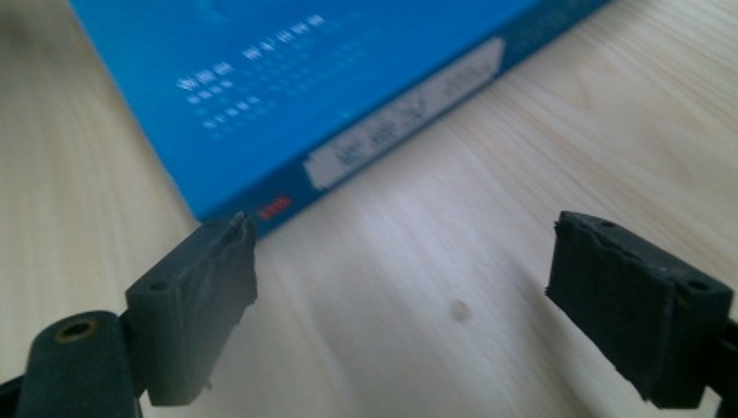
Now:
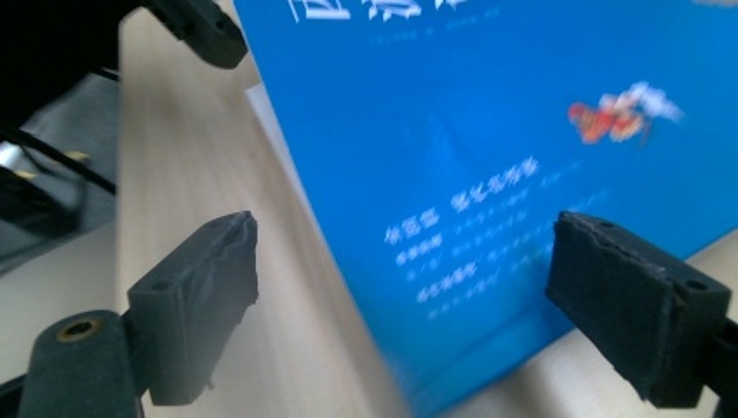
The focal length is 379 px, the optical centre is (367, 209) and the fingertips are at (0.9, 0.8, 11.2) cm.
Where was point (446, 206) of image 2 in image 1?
[238, 58]
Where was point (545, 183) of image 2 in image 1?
[331, 32]
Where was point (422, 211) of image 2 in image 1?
[212, 64]
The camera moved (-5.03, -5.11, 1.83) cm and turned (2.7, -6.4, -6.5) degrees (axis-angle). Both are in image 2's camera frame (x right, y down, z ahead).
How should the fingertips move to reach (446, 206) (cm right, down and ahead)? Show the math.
Same point in image 1: (238, 58)
Lens distortion: small
With the camera's turn undone = (238, 58) rotated by (-2.7, 6.4, 6.5) degrees = (301, 72)
Shift in x = 301 − 446 = -145 px
Pixels from centre = 301 − 367 = -66 px
Depth = (focal length × move right − pixels from centre × move ahead) ÷ shift = (379 × (-5.03) − (-66) × 1.83) ÷ (-145) = (-1906.37 − (-120.78)) ÷ (-145) = -1785.59 ÷ (-145) = 12.3 cm
Right of the camera = (x − centre x) × depth ÷ focal length = (446 − 367) × 12.3 ÷ 379 = 2.6 cm
Down from the camera = (y − centre y) × depth ÷ focal length = (206 − 209) × 12.3 ÷ 379 = -0.1 cm
From the fingertips = (right, down, depth) − fingertips = (2.6, -0.1, 12.3) − (0.9, 0.8, 11.2) = (1.7, -0.9, 1.1) cm
Between the fingers? maybe
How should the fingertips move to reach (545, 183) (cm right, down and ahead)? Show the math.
Same point in image 1: (331, 32)
Lens distortion: small
With the camera's turn undone = (331, 32) rotated by (-2.7, 6.4, 6.5) degrees = (392, 53)
Shift in x = 392 − 545 = -153 px
Pixels from centre = 392 − 367 = 25 px
Depth = (focal length × move right − pixels from centre × move ahead) ÷ shift = (379 × (-5.03) − 25 × 1.83) ÷ (-153) = (-1906.37 − 45.75) ÷ (-153) = -1952.12 ÷ (-153) = 12.8 cm
Right of the camera = (x − centre x) × depth ÷ focal length = (545 − 367) × 12.8 ÷ 379 = 6.0 cm
Down from the camera = (y − centre y) × depth ÷ focal length = (183 − 209) × 12.8 ÷ 379 = -0.9 cm
From the fingertips = (right, down, depth) − fingertips = (6.0, -0.9, 12.8) − (0.9, 0.8, 11.2) = (5.1, -1.7, 1.6) cm
Between the fingers? no
